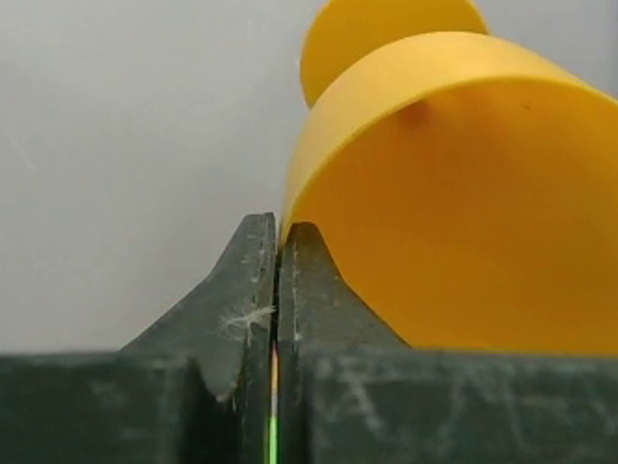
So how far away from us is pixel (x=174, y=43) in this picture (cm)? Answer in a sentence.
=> The camera is separated from pixel (x=174, y=43) by 61.8 centimeters.
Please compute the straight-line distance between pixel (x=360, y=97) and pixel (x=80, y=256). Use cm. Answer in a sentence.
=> The straight-line distance between pixel (x=360, y=97) and pixel (x=80, y=256) is 52.5 centimeters.
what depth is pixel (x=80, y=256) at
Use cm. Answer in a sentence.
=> From the viewpoint of this photo, pixel (x=80, y=256) is 62.0 centimeters away.
